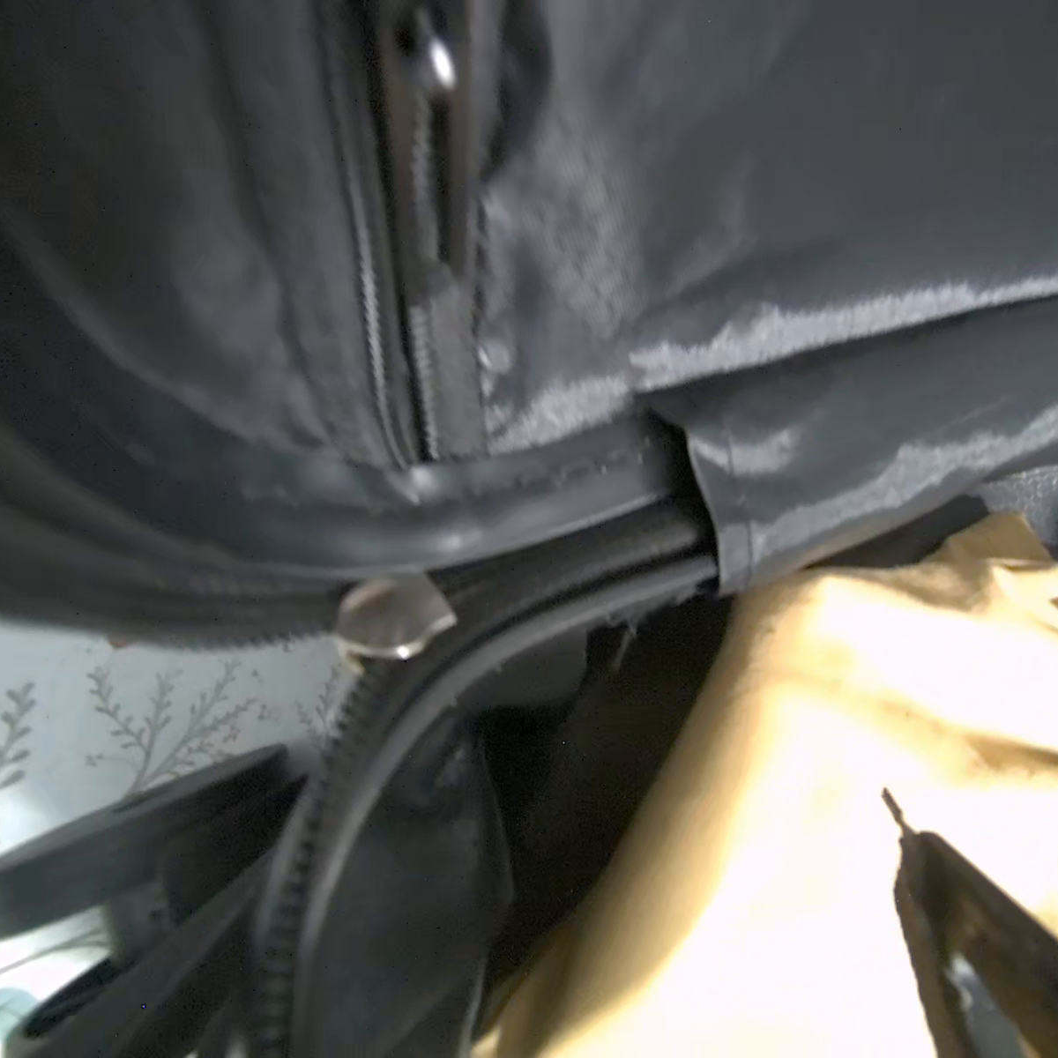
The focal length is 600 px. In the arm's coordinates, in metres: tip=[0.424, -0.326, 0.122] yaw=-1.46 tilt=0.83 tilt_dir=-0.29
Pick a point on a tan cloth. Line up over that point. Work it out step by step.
Tan cloth: at (967, 681)
Going straight down, the gripper lands at: (580, 861)
Error right in the image ≈ 0.103 m
Error up in the image ≈ 0.030 m
Image right, in the arm's axes = (cos(yaw), sin(yaw)) = (cos(-1.46), sin(-1.46)) = (0.111, -0.994)
Image up, in the arm's axes = (-sin(yaw), cos(yaw)) = (0.994, 0.111)
Move = error right · image right + error up · image up = 0.103 · (0.111, -0.994) + 0.030 · (0.994, 0.111) = (0.041, -0.099) m
New position = tip + move = (0.424, -0.326) + (0.041, -0.099) = (0.465, -0.425) m
Distance to move = √(0.041² + (-0.099)²) = 0.107 m
Lined up before the move (within 0.02 m)? 0.107 ≥ 0.02, so no
